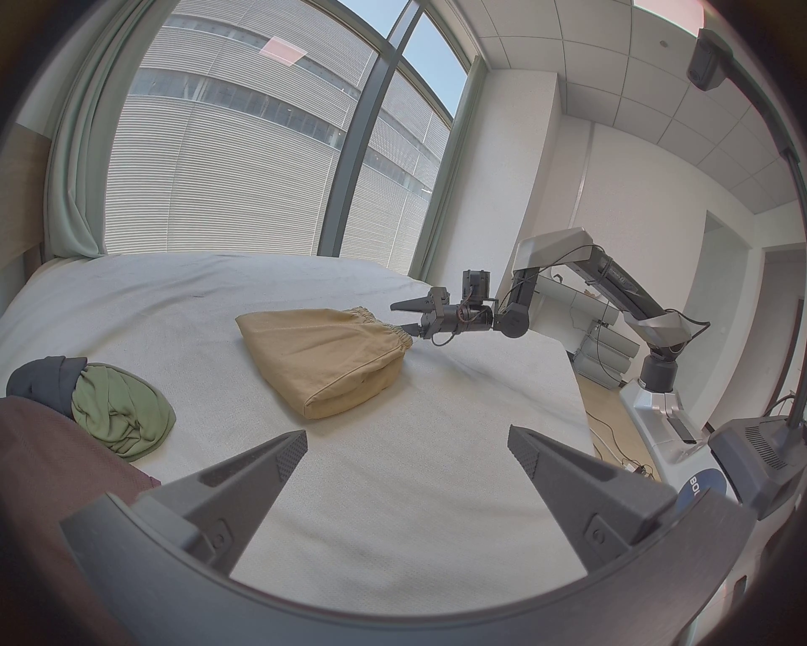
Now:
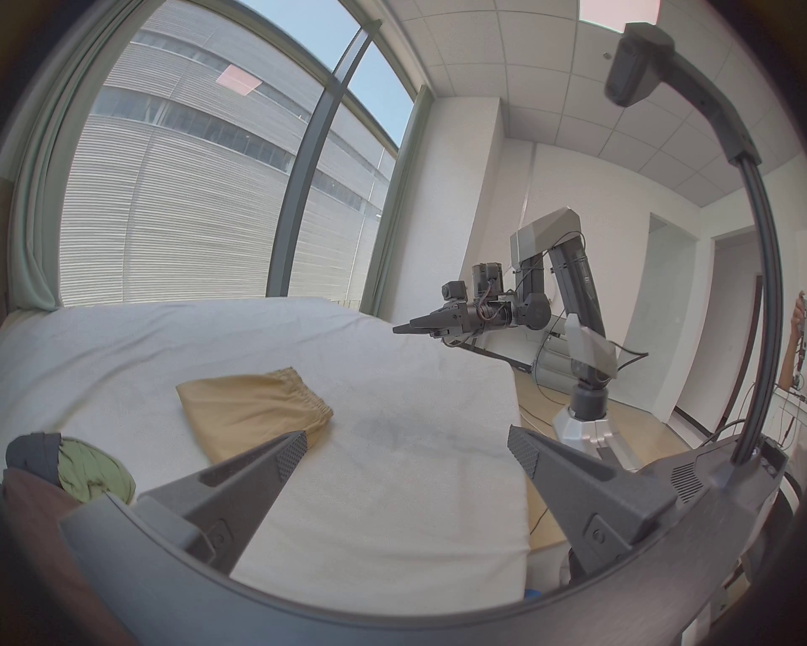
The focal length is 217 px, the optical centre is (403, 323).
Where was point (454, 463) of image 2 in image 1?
[531, 421]
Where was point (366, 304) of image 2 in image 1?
[414, 274]
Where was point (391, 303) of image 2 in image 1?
[438, 276]
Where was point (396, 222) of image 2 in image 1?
[448, 194]
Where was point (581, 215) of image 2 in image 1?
[638, 204]
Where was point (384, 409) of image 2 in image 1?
[454, 362]
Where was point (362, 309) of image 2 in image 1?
[412, 277]
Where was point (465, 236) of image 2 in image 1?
[519, 213]
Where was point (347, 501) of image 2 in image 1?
[433, 447]
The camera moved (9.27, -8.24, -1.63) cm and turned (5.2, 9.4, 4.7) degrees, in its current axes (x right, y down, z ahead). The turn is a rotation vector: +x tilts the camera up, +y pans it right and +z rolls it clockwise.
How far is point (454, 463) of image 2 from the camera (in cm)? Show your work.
Match in image 1: (531, 421)
Lens distortion: too large to triangulate
Depth ≈ 37.9 cm
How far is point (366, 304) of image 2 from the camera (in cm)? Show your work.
Match in image 1: (414, 274)
Lens distortion: small
Corrected for the turn = (414, 274) rotated by (-5.2, -9.4, -4.7) degrees = (375, 295)
Parallax in x = 375 - 366 = 9 px, too small to triangulate
Depth ≈ 214.6 cm
